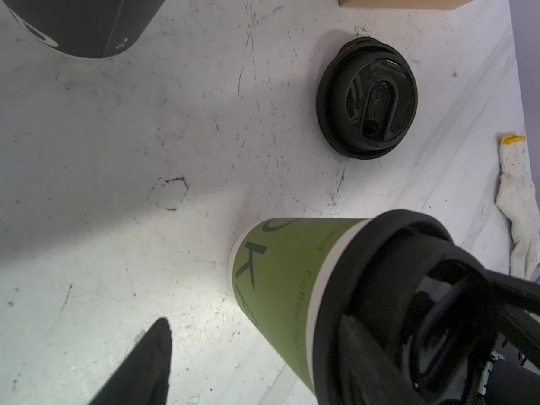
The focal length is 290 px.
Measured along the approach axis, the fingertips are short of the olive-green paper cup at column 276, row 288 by 1.4 inches.
